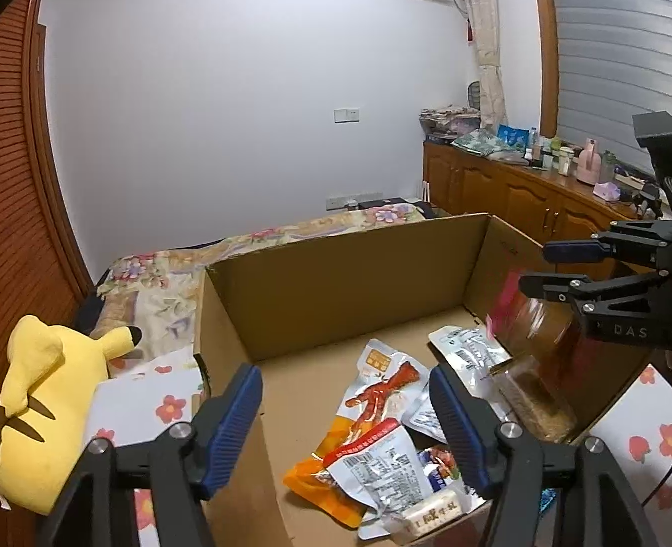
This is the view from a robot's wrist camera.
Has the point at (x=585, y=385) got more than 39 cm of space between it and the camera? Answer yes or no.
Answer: no
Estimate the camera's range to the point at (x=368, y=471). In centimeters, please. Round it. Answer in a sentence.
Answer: Relative to the camera, the point at (x=368, y=471) sits at a depth of 18 cm.
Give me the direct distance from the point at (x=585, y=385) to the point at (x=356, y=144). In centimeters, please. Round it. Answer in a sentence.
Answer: The segment joining the point at (x=585, y=385) and the point at (x=356, y=144) has a length of 199 cm.
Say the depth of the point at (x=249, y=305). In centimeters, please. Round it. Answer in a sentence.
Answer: The estimated depth of the point at (x=249, y=305) from the camera is 28 cm.
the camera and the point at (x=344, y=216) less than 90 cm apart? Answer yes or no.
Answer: no
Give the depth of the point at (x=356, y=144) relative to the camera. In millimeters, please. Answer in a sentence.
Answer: In this image, the depth of the point at (x=356, y=144) is roughly 1930 mm.
